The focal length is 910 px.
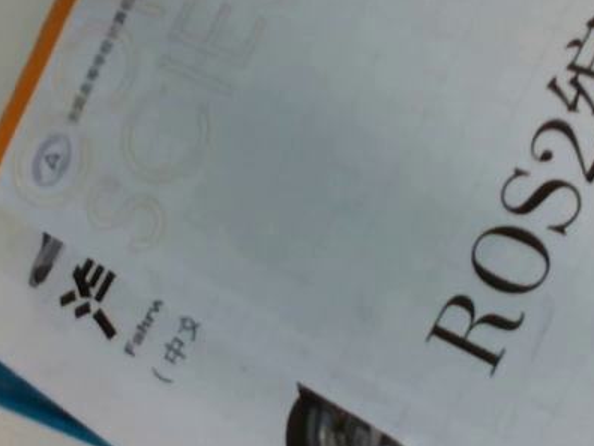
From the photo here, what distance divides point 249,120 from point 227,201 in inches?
0.82

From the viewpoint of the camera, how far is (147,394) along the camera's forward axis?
9.58 inches

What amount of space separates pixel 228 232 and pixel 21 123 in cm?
7.8

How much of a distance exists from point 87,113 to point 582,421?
0.152 m

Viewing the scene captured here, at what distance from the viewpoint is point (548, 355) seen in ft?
0.605

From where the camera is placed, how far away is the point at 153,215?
9.27 inches

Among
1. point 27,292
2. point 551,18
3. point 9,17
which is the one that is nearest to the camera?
point 551,18

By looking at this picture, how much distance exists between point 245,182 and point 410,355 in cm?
6.1

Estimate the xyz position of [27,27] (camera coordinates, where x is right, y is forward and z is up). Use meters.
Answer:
(-0.111, 0.388, 0.080)

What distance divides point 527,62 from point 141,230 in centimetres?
10.4

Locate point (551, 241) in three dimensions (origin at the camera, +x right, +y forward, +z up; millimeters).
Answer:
(53, 189, -4)

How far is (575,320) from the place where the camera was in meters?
0.183

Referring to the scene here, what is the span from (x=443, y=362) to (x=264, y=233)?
0.179 feet

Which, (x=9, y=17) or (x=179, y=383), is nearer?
(x=179, y=383)

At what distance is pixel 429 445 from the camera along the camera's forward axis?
7.54 inches

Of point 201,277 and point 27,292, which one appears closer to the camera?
point 201,277

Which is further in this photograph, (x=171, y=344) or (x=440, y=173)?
(x=171, y=344)

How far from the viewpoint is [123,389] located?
24.7 cm

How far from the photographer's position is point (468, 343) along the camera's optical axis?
0.192 meters

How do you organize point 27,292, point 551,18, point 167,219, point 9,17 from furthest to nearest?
point 9,17, point 27,292, point 167,219, point 551,18

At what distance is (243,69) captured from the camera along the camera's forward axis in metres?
0.232

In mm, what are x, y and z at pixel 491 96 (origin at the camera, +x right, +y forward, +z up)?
(43, 202, 28)

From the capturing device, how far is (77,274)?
0.259m
